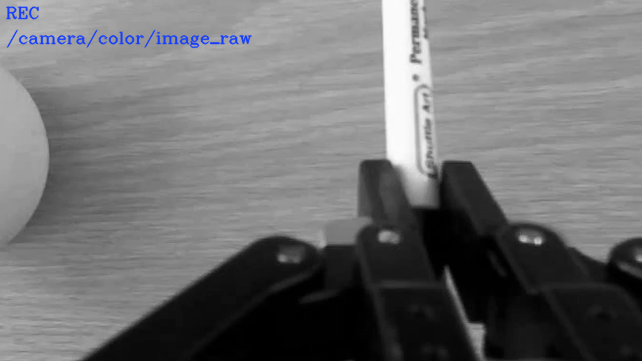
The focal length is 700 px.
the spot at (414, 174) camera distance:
163 millimeters
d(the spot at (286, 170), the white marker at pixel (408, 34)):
82 millimeters
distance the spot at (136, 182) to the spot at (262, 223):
48 millimeters
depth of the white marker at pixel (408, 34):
175 millimeters
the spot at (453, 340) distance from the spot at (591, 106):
152 millimeters
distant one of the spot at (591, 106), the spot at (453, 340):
The spot at (591, 106)
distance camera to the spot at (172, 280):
251 millimeters
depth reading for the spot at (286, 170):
241 millimeters
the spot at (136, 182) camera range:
250 millimeters
